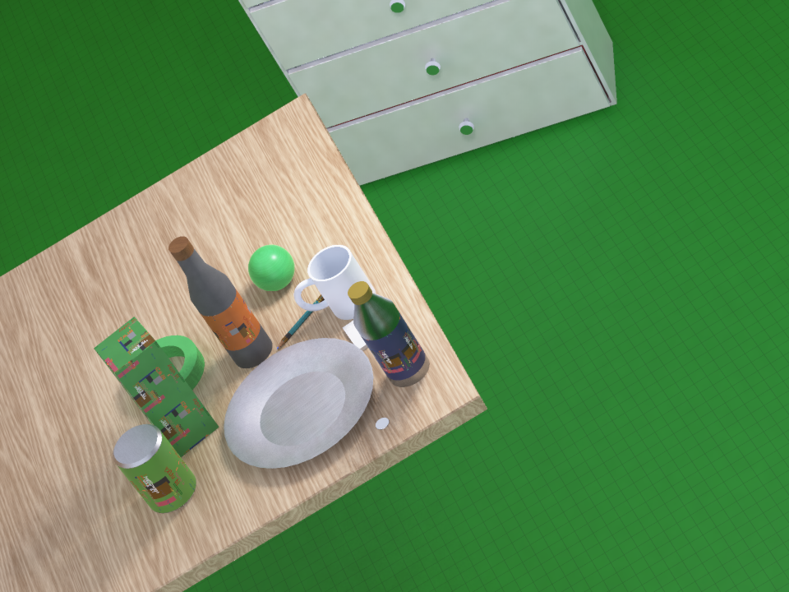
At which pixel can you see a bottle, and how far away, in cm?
(222, 307), 357.0 cm

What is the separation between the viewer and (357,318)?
134.75 inches

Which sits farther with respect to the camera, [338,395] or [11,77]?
[11,77]

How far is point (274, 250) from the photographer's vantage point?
145.72 inches

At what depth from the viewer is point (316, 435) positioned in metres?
3.50

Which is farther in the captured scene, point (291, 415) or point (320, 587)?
point (320, 587)

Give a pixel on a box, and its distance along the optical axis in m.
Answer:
(156, 386), 3.509 m

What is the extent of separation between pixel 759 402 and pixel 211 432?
3.413 ft

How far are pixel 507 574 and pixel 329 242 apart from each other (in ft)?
2.39

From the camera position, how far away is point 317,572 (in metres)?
4.36

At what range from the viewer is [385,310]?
341.8cm

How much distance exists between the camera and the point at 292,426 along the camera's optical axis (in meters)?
3.53

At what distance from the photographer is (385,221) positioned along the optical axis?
4.89m

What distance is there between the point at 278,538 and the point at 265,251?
893 mm

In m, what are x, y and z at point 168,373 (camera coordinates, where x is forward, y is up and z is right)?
(3.509, -0.105, -0.305)

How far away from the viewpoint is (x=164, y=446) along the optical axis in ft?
11.39

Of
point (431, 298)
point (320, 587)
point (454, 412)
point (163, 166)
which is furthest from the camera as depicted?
point (163, 166)

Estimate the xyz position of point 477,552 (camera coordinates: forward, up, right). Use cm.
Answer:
(424.3, -41.9, 13.6)

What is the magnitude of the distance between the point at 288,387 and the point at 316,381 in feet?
0.14
